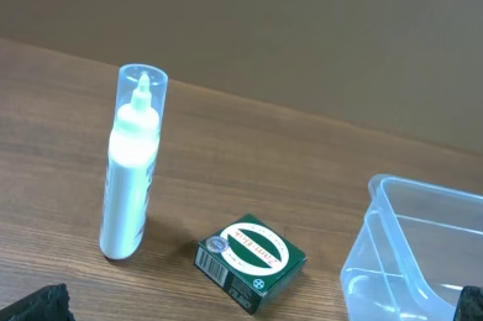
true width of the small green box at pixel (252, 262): 6.6 cm
